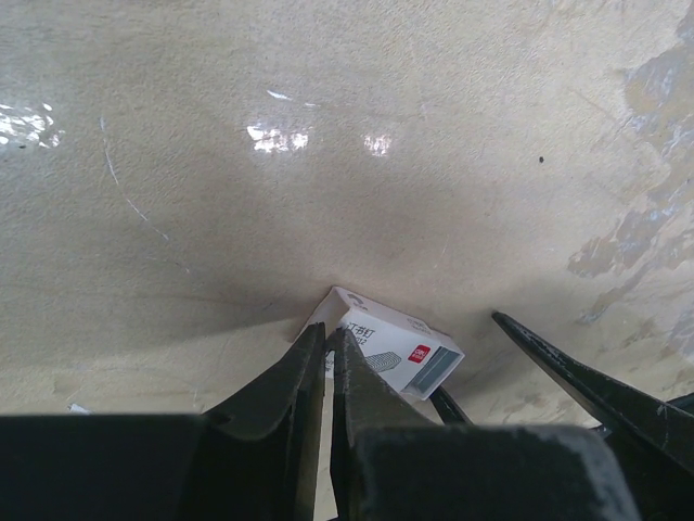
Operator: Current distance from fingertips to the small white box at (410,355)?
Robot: 4.2 cm
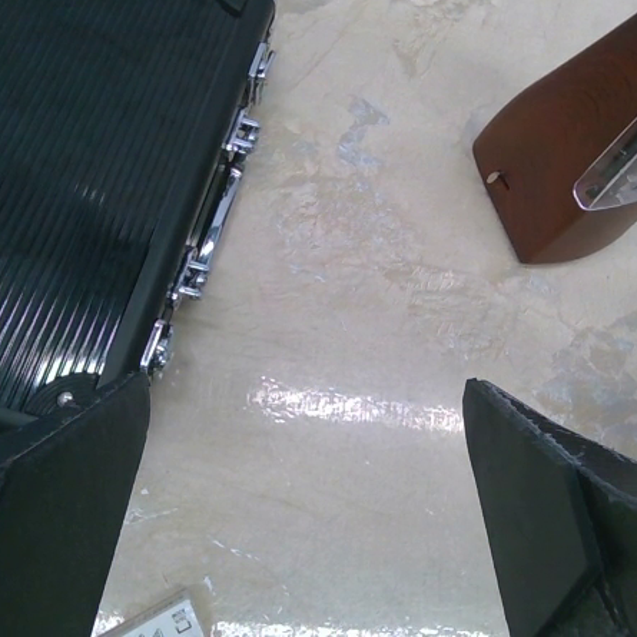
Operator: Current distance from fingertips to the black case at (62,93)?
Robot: 23.5 cm
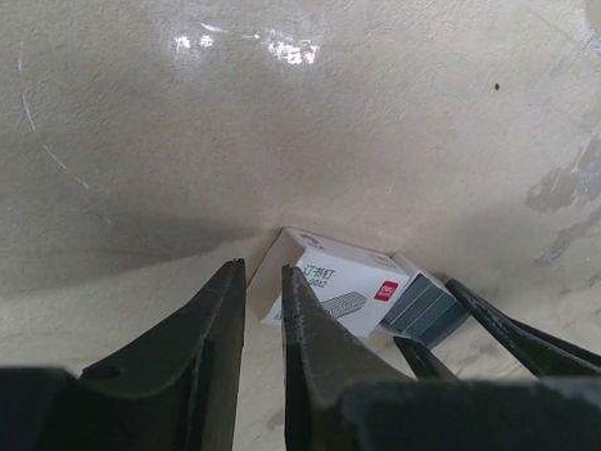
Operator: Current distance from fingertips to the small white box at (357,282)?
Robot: 4.2 cm
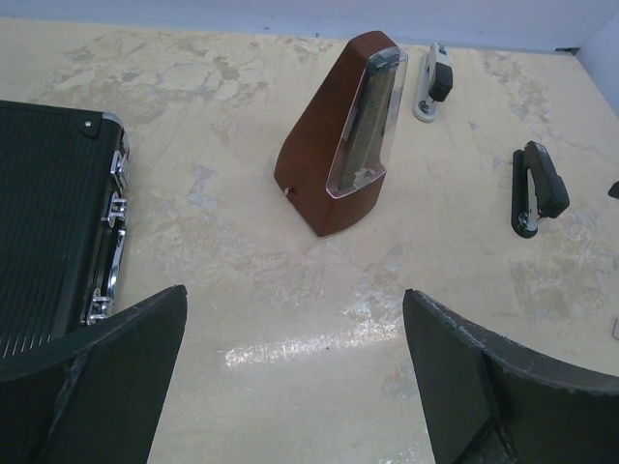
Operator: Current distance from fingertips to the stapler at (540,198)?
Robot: 44.4 cm
